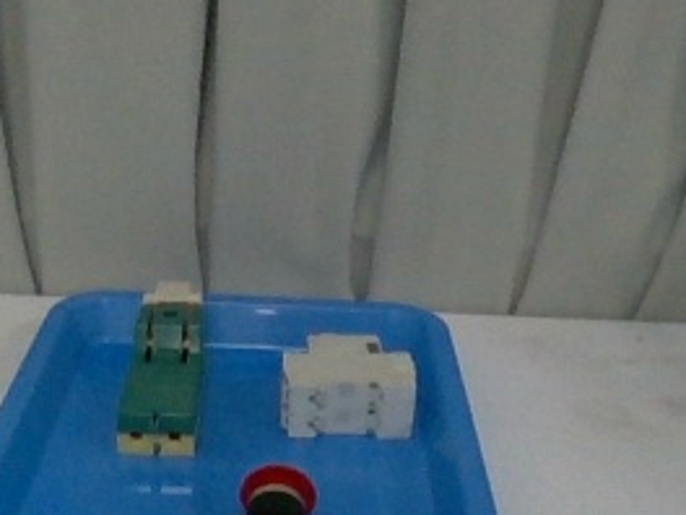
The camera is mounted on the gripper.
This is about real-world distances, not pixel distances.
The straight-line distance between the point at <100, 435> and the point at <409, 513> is 187 mm.
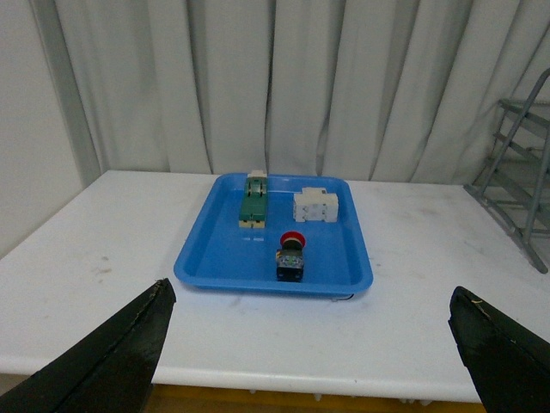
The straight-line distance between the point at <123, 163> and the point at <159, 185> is 99 mm.
